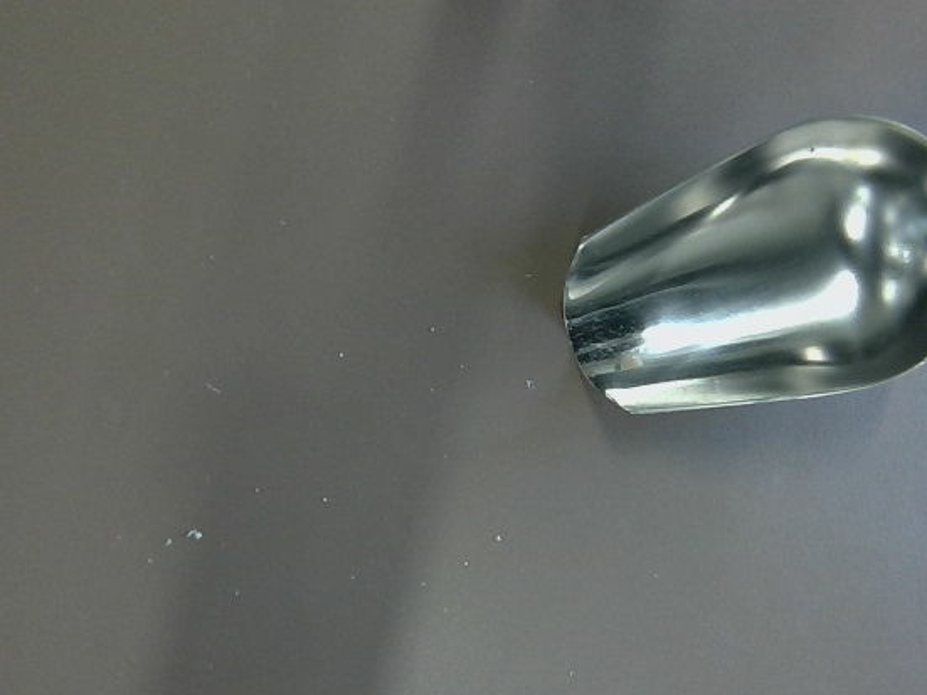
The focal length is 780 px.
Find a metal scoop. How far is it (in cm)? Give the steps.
Position in the image: (774, 270)
Opposite edges: (801, 124), (845, 390)
Apparent size = √((845 - 801)² + (390 - 124)²) = 270 px
Physical size ≈ 9.8 cm
Distance = focal length × physical size / apparent size = 780 × 9.8 / 270 = 28.3 cm
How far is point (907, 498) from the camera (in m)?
0.320
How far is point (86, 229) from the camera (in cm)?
30.6
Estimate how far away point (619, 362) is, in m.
0.303
